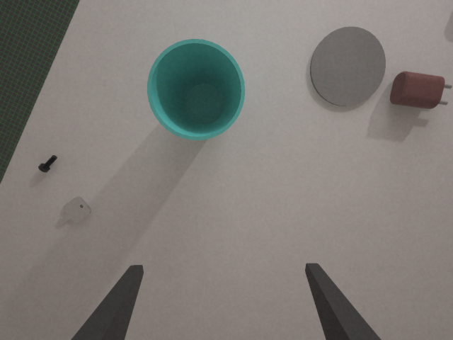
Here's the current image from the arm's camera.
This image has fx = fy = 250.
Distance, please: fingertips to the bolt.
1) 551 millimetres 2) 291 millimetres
2
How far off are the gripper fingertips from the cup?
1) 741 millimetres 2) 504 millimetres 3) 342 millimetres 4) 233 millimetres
4
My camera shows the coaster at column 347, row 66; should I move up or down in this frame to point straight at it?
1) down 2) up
2
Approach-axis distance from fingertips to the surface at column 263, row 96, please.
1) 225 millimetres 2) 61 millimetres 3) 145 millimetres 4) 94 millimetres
1
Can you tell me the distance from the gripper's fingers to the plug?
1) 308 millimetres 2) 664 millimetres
1
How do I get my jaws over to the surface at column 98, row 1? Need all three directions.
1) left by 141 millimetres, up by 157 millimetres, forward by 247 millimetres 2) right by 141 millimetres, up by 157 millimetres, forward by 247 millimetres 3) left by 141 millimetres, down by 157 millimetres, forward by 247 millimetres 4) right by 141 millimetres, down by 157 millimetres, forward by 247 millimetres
1
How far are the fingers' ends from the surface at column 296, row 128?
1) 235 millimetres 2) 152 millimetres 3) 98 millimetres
1
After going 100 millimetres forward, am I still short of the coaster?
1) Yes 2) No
1
